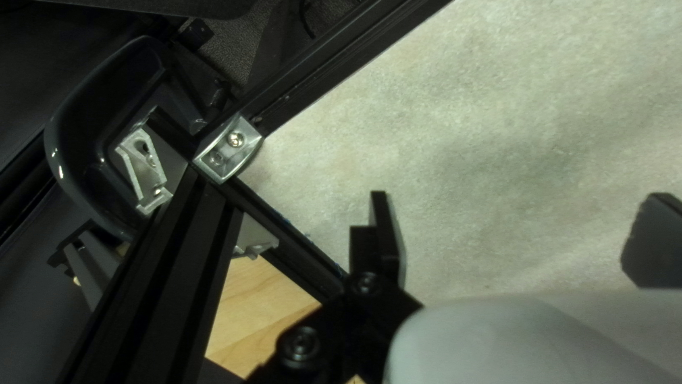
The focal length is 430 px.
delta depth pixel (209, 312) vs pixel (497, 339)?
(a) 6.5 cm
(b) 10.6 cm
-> (b)
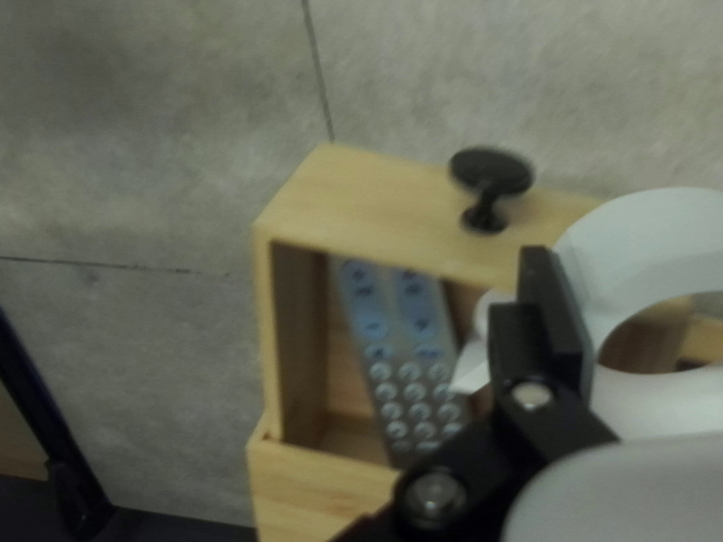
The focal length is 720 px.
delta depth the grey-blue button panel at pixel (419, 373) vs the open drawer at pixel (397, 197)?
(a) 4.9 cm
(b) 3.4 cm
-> (a)
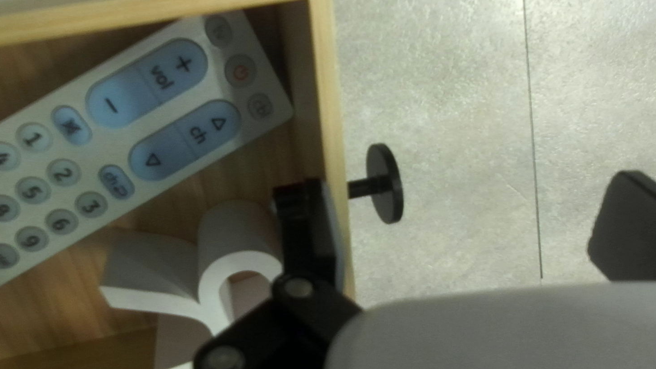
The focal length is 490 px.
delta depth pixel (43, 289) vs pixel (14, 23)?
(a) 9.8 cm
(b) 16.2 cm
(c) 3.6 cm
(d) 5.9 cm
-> (a)
